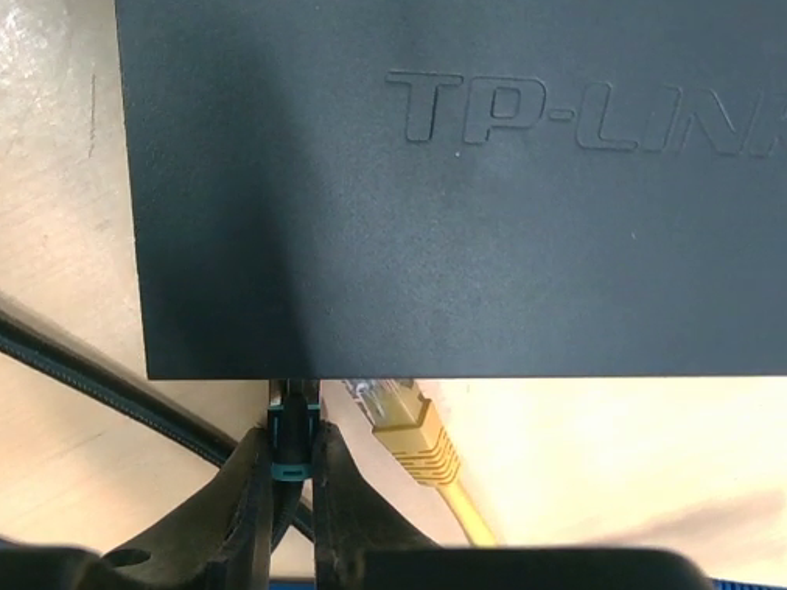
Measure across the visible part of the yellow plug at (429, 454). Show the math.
Physical size ≈ 1.3 cm
Opposite edges: (408, 473), (449, 438)
Size in pixels = √((449 - 408)² + (473 - 438)²) = 54 px
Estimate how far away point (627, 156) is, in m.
0.099
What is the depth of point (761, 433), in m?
0.163
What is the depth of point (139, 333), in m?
0.137
